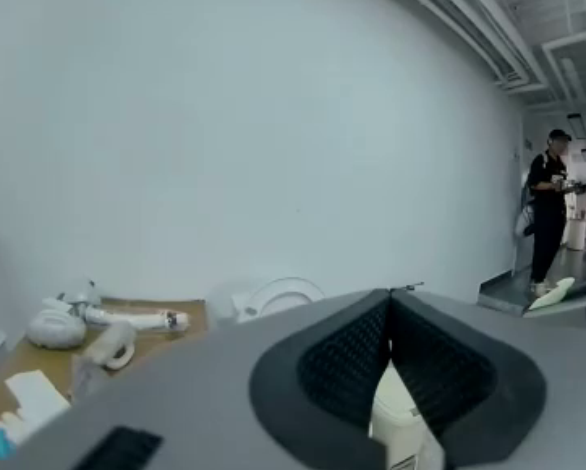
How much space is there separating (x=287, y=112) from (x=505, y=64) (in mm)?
2485

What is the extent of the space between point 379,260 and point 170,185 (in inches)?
43.86

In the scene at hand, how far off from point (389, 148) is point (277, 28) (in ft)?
2.960

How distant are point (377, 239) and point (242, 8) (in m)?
1.397

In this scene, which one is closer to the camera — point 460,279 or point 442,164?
point 442,164

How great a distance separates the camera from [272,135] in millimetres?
1064

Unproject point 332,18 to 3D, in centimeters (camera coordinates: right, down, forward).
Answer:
(13.0, -117.0, 101.1)

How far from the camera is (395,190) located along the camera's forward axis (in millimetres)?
1350

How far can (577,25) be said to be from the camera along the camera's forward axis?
1.891 feet

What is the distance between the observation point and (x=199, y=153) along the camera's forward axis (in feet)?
3.237

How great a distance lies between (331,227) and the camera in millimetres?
1244

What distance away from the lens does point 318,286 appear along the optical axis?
50.12 inches

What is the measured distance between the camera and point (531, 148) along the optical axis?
2.179m

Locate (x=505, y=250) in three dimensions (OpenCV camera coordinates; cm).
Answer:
(228.9, 31.0, 206.9)

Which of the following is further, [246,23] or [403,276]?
[403,276]

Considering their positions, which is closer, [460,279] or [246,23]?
[246,23]

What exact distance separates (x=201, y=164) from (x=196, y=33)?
0.568 meters

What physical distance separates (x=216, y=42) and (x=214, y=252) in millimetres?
885

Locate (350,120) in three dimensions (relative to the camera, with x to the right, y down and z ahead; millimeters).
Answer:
(279, -600, 1172)

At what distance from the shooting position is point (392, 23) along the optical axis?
112.9 cm

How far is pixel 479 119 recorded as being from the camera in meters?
1.610
